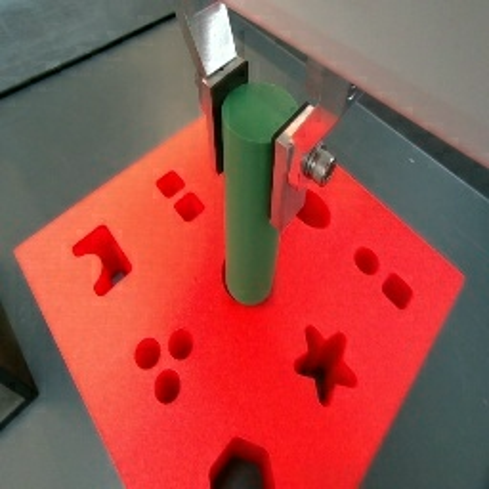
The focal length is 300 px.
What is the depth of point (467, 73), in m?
0.062
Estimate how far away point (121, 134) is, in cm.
33.7
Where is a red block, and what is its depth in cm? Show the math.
Position in the image: (178, 379)
Opposite edges: (97, 428), (396, 219)
Span in the image = √((396 - 97)² + (428 - 219)²) = 365 px
Actual span ≈ 23.1 cm
Distance = focal length · actual span / span in the image = 300 · 23.1 / 365 = 19.0 cm
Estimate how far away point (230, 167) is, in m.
0.131
